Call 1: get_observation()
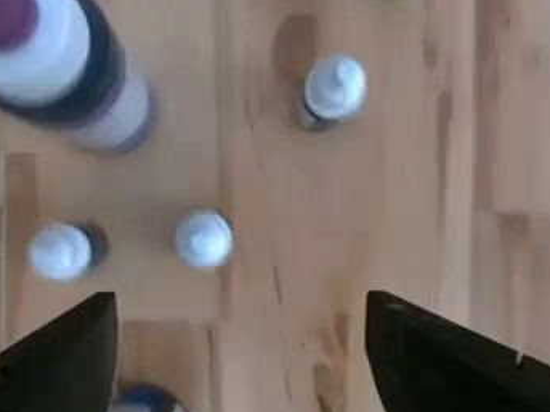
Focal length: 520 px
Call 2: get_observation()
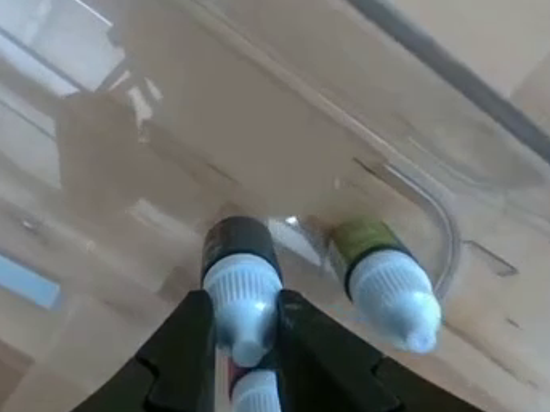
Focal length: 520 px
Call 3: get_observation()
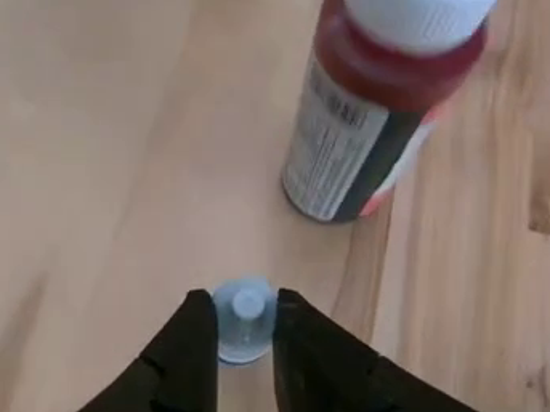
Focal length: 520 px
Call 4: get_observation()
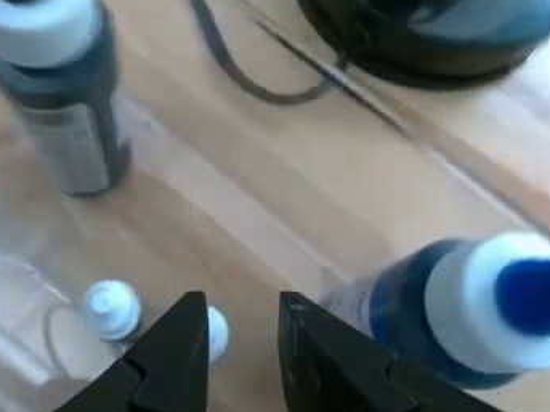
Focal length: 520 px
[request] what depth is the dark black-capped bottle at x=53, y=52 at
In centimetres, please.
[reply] Maybe 11.8 cm.
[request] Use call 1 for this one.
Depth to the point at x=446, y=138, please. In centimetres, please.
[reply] I'd say 20.3 cm.
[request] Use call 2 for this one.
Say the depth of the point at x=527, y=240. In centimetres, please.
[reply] 16.4 cm.
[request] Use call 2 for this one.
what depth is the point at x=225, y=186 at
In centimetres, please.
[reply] I'd say 15.0 cm.
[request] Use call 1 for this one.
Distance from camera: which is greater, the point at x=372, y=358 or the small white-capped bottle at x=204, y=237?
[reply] The farther one is the small white-capped bottle at x=204, y=237.
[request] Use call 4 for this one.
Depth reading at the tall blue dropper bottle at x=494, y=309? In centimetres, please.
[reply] The camera is 11.1 cm from the tall blue dropper bottle at x=494, y=309.
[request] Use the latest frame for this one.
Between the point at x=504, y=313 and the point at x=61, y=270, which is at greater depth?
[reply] The more distant is the point at x=61, y=270.
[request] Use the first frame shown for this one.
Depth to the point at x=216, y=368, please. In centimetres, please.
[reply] Its depth is about 19.4 cm.
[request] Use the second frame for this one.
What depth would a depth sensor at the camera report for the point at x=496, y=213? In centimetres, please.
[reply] I'd estimate 16.0 cm.
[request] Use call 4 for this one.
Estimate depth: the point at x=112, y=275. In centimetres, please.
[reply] About 18.9 cm from the camera.
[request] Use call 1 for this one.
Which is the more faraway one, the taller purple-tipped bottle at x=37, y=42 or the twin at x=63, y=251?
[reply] The twin is more distant.
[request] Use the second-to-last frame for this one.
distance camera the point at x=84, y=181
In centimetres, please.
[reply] It's 17.1 cm away.
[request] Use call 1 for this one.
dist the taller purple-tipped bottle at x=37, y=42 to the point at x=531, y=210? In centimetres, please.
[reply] Straight line: 18.1 cm.
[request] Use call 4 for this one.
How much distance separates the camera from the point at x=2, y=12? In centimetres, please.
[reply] It's about 11.0 cm away.
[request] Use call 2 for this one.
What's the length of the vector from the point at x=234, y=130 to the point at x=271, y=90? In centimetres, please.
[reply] Straight line: 1.5 cm.
